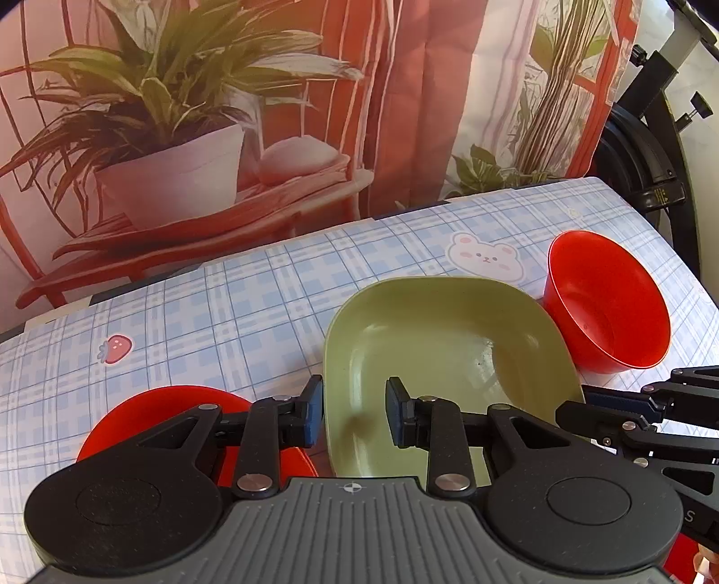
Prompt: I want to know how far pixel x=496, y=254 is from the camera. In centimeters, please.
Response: 26.5cm

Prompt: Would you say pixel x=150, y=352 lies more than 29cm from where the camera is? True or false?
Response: false

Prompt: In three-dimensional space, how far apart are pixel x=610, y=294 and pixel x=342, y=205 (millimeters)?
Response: 312mm

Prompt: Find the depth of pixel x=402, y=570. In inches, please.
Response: 1.5in

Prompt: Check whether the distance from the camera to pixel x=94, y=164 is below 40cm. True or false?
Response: true

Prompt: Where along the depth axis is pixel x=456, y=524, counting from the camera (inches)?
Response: 1.8in

